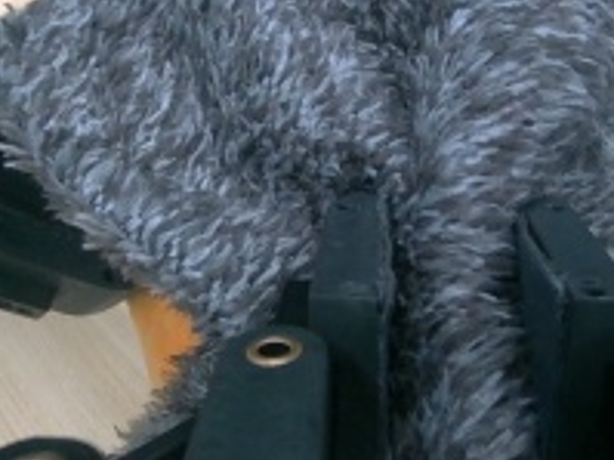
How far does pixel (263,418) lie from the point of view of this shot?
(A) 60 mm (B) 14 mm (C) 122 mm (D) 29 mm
A
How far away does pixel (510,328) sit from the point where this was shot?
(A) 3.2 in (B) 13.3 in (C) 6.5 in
A
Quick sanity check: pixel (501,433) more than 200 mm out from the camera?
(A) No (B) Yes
A
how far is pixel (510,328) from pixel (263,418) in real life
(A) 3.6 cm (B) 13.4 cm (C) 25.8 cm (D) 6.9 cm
A
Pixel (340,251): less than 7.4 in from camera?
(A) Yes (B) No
A
